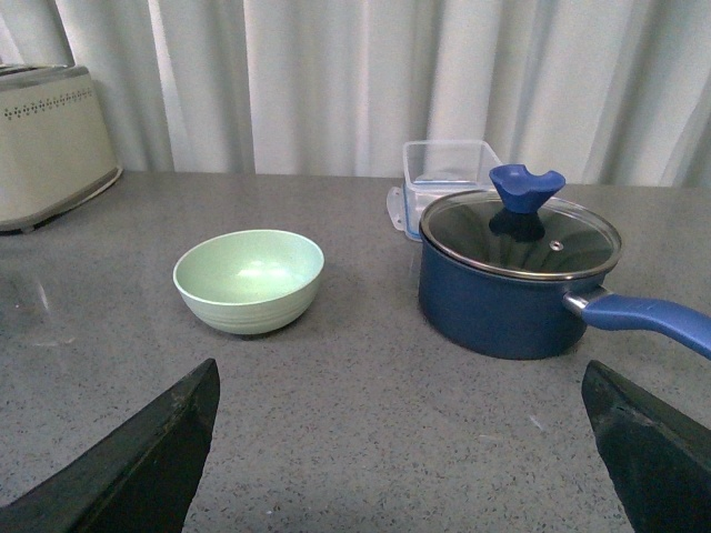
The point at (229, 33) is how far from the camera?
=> About 27.5 inches
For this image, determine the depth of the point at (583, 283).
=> About 13.0 inches
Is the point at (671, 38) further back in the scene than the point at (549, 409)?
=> Yes
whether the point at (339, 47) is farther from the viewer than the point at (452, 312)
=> Yes
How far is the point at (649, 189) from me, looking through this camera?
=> About 28.6 inches
